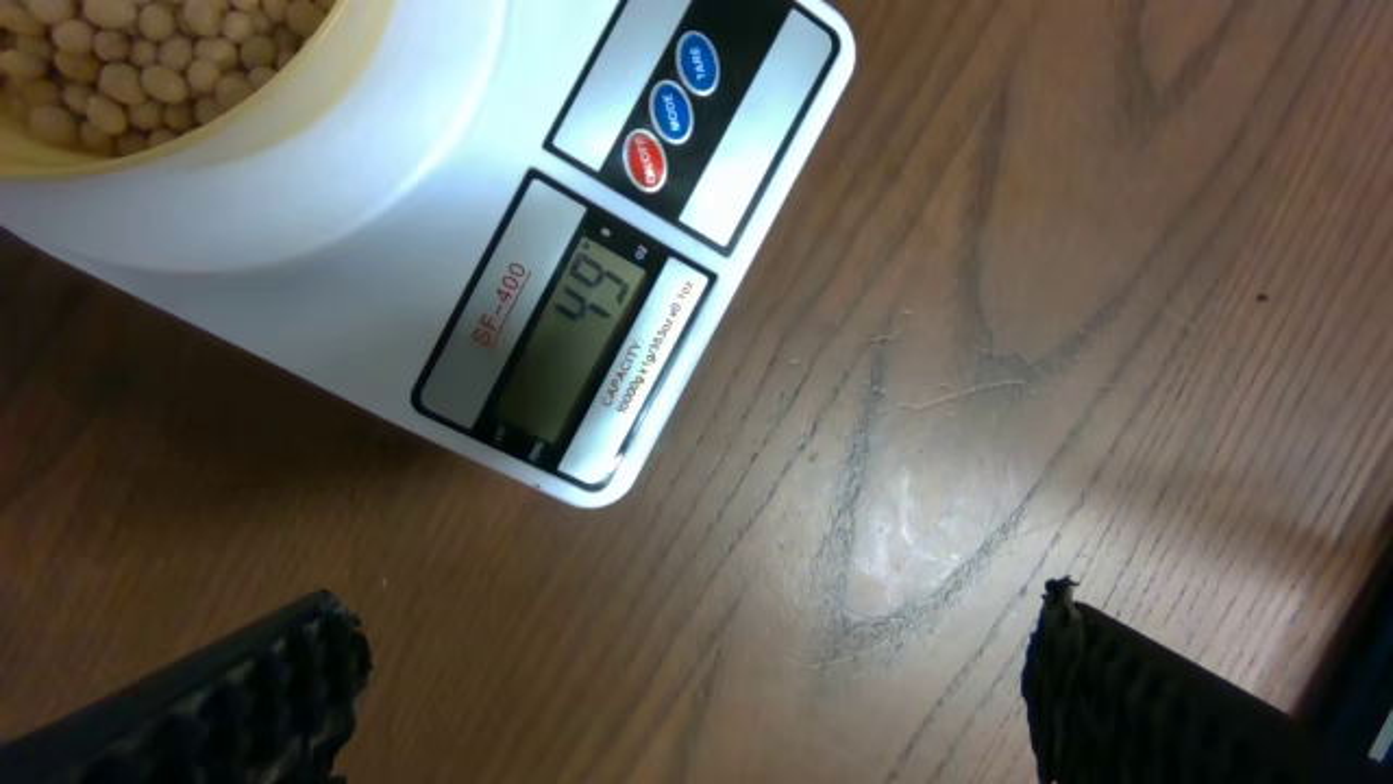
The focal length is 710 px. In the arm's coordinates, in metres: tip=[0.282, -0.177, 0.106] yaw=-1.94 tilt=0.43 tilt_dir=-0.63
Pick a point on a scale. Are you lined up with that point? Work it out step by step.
Scale: pixel (506, 314)
Where the gripper would land: (652, 489)
Offset right in the picture ≈ -0.038 m
Offset up in the picture ≈ 0.049 m
Picture right, in the arm's axes = (cos(yaw), sin(yaw)) = (cos(-1.94), sin(-1.94)) = (-0.361, -0.933)
Picture up, in the arm's axes = (-sin(yaw), cos(yaw)) = (0.933, -0.361)
Move = offset right × picture right + offset up × picture up = -0.038 × (-0.361, -0.933) + 0.049 × (0.933, -0.361) = (0.059, 0.018) m
Goal = tip + move = (0.282, -0.177) + (0.059, 0.018) = (0.341, -0.159) m
Distance to move = √(0.059² + 0.018²) = 0.062 m
Lined up (within 0.02 m)? 0.062 ≥ 0.02, so no
